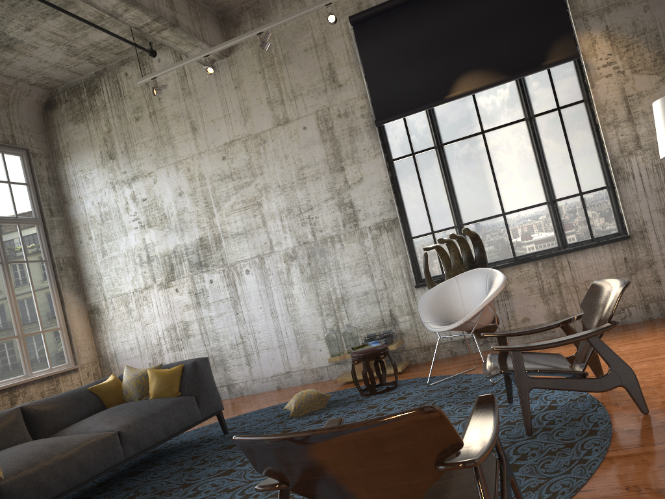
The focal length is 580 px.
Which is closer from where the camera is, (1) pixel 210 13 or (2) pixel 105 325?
(1) pixel 210 13

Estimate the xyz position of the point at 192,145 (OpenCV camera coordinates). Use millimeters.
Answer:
(-2016, -1759, 8290)

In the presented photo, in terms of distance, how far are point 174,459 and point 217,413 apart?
637 mm

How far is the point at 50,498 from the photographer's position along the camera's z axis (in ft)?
12.6

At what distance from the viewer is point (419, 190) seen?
7.35 m

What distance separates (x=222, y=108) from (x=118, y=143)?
6.00 ft

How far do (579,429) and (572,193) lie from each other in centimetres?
399

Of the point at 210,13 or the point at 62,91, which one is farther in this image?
the point at 62,91

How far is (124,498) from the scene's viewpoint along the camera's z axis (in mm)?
4420

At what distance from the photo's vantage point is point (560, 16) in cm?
659

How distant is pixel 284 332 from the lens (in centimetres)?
795

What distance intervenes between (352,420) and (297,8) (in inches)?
216

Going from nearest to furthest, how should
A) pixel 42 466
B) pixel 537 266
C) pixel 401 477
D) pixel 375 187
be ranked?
pixel 401 477, pixel 42 466, pixel 537 266, pixel 375 187

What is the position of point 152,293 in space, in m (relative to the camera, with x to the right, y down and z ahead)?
(-2.71, 0.38, 8.64)

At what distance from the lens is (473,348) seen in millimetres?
7113

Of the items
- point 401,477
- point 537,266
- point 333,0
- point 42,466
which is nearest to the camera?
point 401,477

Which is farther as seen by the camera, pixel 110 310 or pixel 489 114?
pixel 110 310

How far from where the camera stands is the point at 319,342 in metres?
7.78

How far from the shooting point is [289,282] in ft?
25.9

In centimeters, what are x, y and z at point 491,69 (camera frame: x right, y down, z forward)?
(190, -236, 686)

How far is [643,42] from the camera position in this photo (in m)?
6.35

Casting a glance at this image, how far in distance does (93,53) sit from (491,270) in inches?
252

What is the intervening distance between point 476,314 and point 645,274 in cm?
248
